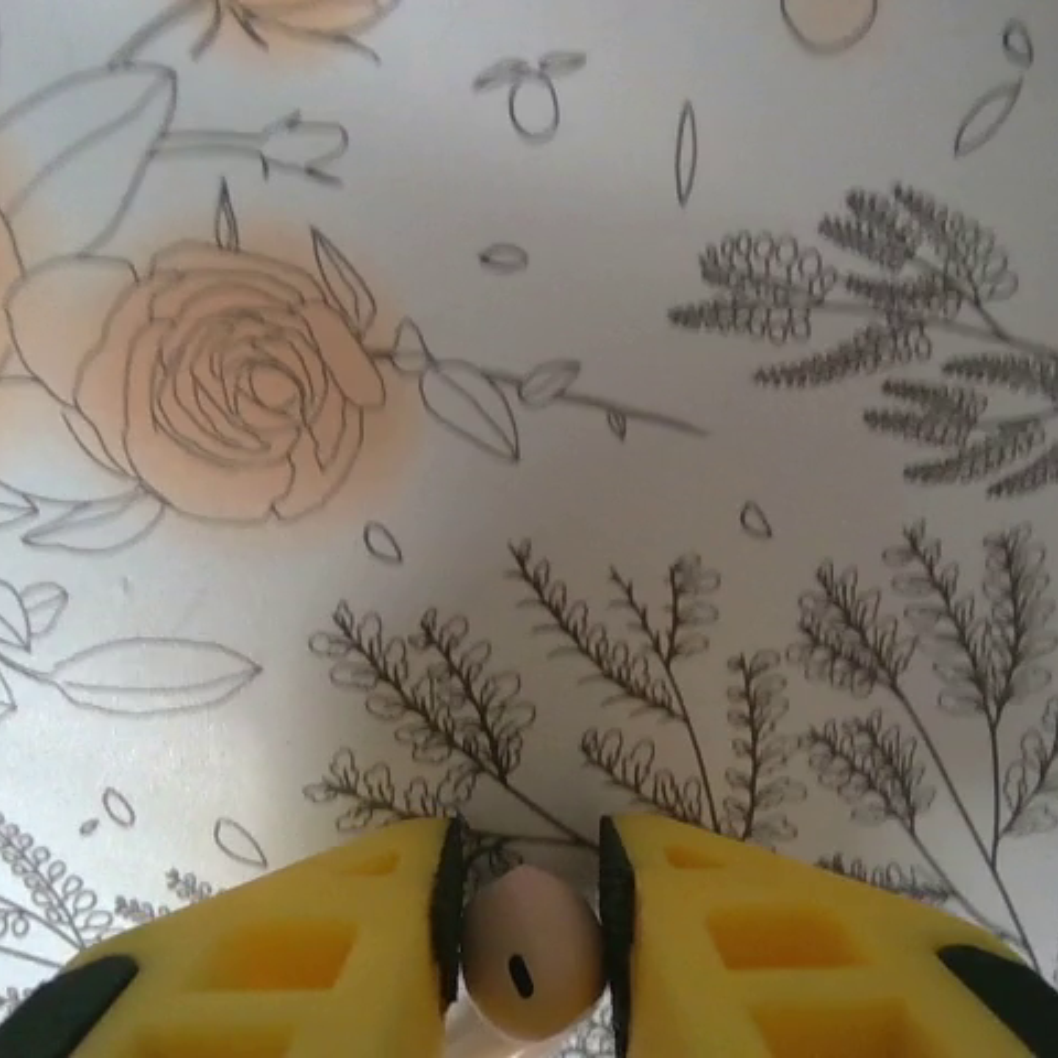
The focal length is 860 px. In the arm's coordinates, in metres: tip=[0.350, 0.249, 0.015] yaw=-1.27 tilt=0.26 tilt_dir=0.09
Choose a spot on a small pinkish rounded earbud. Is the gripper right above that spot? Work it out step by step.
Small pinkish rounded earbud: at (532, 953)
Where the gripper would land: (533, 856)
Error right in the picture: about 0.000 m
Error up in the picture: about -0.004 m
Picture right, in the arm's axes = (cos(yaw), sin(yaw)) = (cos(-1.27), sin(-1.27)) = (0.296, -0.955)
Picture up, in the arm's axes = (-sin(yaw), cos(yaw)) = (0.955, 0.296)
Move = error right * picture right + error up * picture up = 0.000 * (0.296, -0.955) + (-0.004) * (0.955, 0.296) = (-0.004, -0.001) m
Goal = tip + move = (0.350, 0.249) + (-0.004, -0.001) = (0.346, 0.248) m
Length of the move = sqrt((-0.004)^2 + (-0.001)^2) = 0.004 m
Lined up (within 0.02 m)? 0.004 < 0.02, so yes
